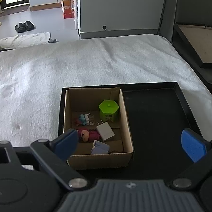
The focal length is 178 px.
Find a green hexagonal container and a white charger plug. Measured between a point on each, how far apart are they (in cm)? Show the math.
Green hexagonal container: at (109, 110), depth ≈ 46.6 cm
White charger plug: at (105, 131), depth ≈ 45.0 cm
Gap across the image ≈ 5.6 cm
Depth gap = 46.6 - 45.0 = 1.6 cm
Straight-line distance = √(gap across the image² + depth gap²) = √(5.6² + 1.6²) = 5.8 cm
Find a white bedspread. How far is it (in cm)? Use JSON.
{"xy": [13, 84], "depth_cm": 57.7}
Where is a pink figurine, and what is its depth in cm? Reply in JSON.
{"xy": [87, 135], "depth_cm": 43.0}
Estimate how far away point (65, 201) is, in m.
0.05
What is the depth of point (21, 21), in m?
2.02
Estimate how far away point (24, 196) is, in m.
0.04
